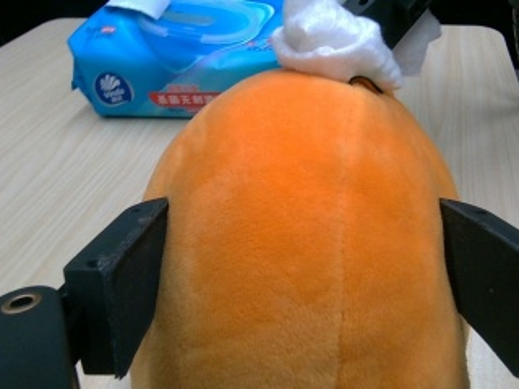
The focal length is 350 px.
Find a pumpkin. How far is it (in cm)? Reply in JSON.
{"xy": [302, 179], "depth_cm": 7.3}
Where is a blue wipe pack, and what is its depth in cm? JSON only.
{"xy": [154, 67], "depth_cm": 26.4}
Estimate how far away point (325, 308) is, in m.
0.067
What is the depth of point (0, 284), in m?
0.202
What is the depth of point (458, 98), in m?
0.289
